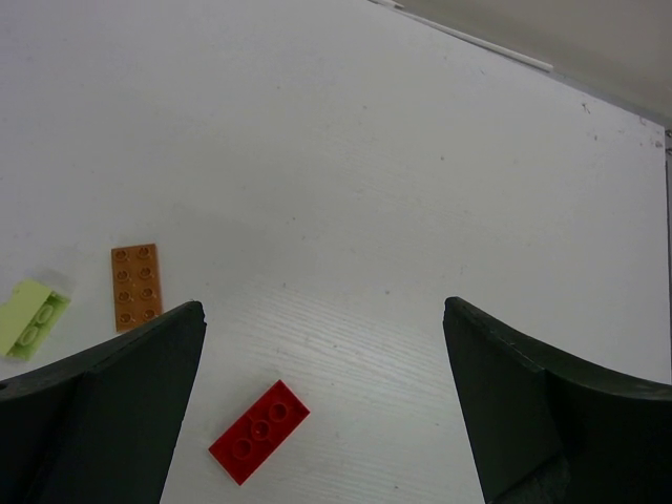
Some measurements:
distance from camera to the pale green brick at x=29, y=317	10.3 inches.
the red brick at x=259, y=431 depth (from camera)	11.0 inches.
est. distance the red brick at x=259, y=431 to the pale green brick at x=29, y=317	6.5 inches.
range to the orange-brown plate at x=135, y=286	11.9 inches.
